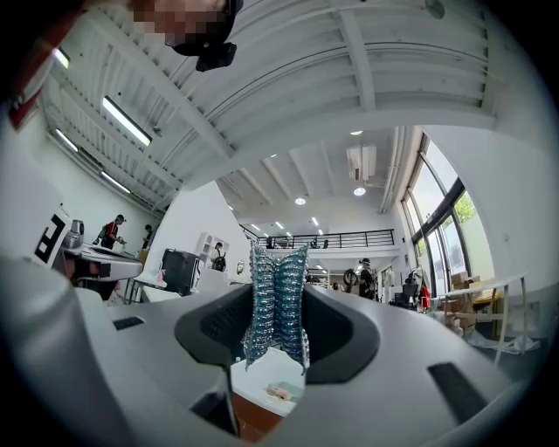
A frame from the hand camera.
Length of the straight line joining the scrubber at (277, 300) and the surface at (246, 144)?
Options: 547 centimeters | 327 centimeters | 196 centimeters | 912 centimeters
196 centimeters
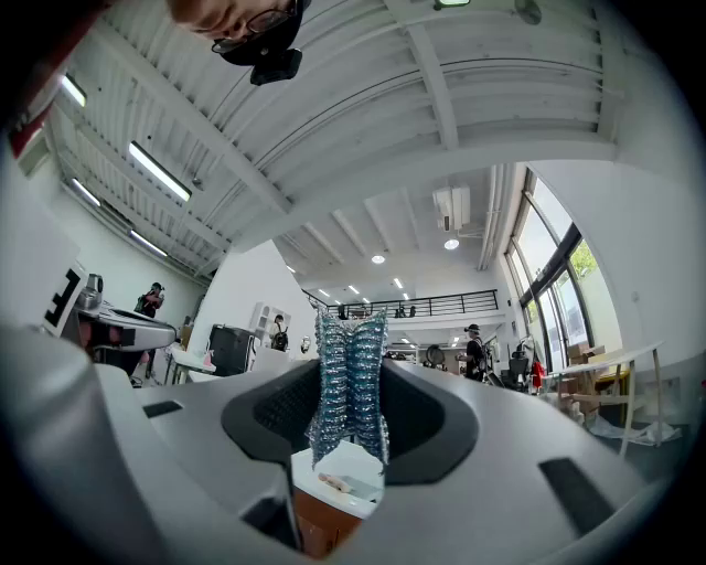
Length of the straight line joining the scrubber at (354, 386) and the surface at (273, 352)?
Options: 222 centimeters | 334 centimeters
222 centimeters
